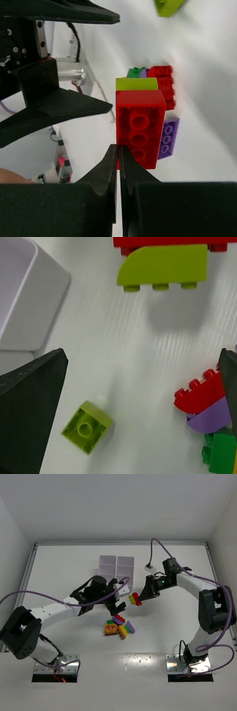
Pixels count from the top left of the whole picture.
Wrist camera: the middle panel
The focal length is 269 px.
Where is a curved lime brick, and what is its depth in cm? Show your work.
Location: (163, 266)
Edge pixels: (119, 270), (207, 265)
Span in the image = √((207 - 119)² + (270 - 265)²) = 88 px
True span ≈ 4.6 cm
Distance = focal length × true span / span in the image = 269 × 4.6 / 88 = 14.1 cm
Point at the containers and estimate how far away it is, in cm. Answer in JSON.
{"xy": [35, 287], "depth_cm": 22.8}
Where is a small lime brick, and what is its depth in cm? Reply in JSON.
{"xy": [87, 426], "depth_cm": 24.3}
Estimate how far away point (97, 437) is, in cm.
24.0
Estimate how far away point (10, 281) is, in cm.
26.5
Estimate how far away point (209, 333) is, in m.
0.261
